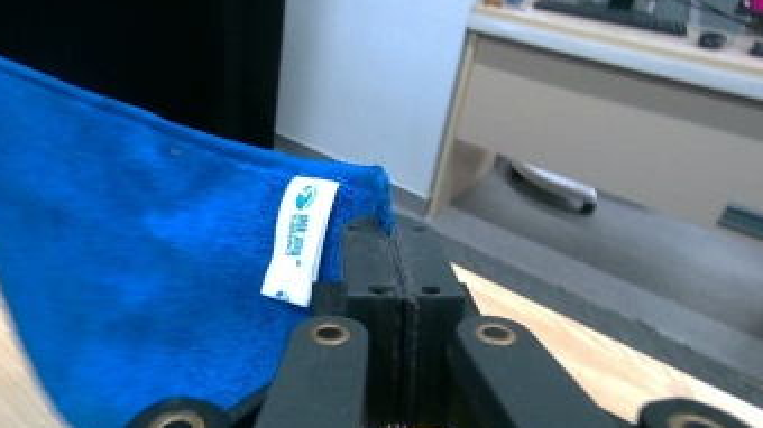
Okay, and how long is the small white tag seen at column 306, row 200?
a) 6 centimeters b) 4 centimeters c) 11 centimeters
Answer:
b
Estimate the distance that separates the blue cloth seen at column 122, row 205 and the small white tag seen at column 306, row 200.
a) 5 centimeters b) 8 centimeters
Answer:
b
